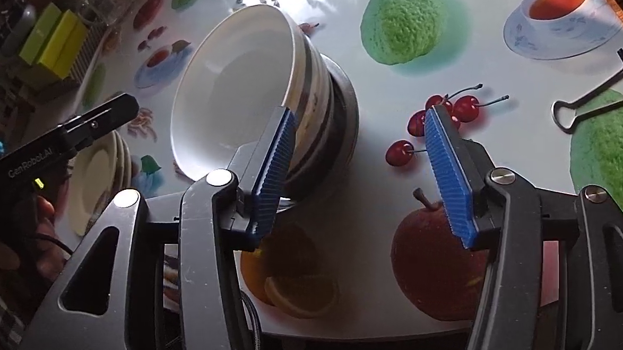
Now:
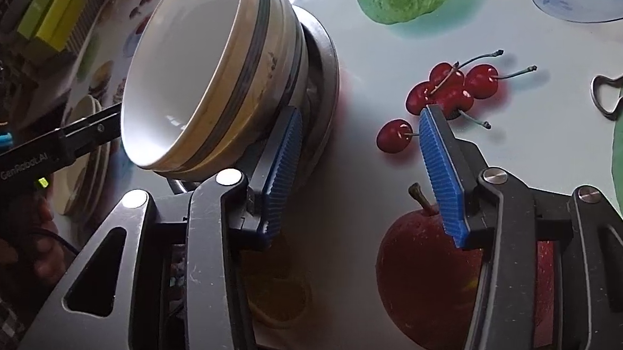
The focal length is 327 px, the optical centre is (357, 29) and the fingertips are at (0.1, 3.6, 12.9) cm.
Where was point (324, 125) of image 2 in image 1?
[349, 146]
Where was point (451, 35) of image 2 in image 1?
[441, 73]
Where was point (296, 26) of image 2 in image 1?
[325, 70]
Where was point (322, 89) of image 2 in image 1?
[345, 119]
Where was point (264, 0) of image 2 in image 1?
[308, 53]
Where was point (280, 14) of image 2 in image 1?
[316, 62]
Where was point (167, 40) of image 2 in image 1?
[217, 82]
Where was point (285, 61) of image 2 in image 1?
[323, 98]
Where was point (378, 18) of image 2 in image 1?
[381, 60]
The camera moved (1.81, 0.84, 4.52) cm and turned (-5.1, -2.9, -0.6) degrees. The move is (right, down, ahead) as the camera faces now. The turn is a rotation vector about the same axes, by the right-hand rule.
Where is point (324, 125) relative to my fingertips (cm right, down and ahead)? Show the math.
Same point in image 1: (349, 146)
Lens distortion: small
Without the rotation = (349, 146) rotated by (5.1, 2.9, 0.6) degrees = (365, 114)
Disparity in x = 365 - 324 = 41 px
Pixels from centre = 365 - 357 = 8 px
Depth = (focal length * move right - pixels from centre * move ahead) / disparity = (327 * 1.81 - 8 * 4.52) / 41 = (591.87 - 36.16) / 41 = 555.71 / 41 = 13.6 cm
Right of the camera = (x - centre x) * depth / focal length = (324 - 357) * 13.6 / 327 = -1.4 cm
Down from the camera = (y - centre y) * depth / focal length = (125 - 29) * 13.6 / 327 = 4.0 cm
Offset = (right, down, depth) - fingertips = (-1.4, 4.0, 13.6) - (0.1, 3.6, 12.9) = (-1.5, 0.4, 0.7) cm
Between the fingers? maybe
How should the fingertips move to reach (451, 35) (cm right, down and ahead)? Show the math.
Same point in image 1: (441, 73)
Lens distortion: too large to triangulate
Depth ≈ 17.7 cm
Right of the camera ≈ 5.3 cm
Down from the camera ≈ 0.3 cm
Offset = (right, down, depth) - fingertips = (5.3, 0.3, 17.7) - (0.1, 3.6, 12.9) = (5.2, -3.3, 4.8) cm
Between the fingers? no
